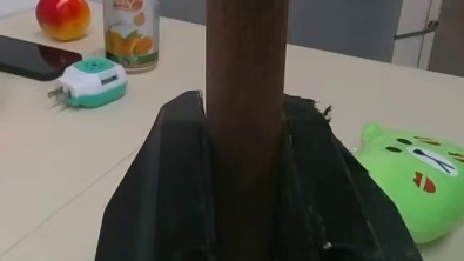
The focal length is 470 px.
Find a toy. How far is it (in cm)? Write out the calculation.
Position in the image: (432, 179)
Endpoints: (397, 131), (460, 221)
Apparent size = √((460 - 397)² + (221 - 131)²) = 110 px
Physical size ≈ 6.7 cm
Depth = focal length × physical size / apparent size = 470 × 6.7 / 110 = 28.6 cm
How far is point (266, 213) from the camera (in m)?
0.076
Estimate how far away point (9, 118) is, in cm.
42.3
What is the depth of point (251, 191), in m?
0.075
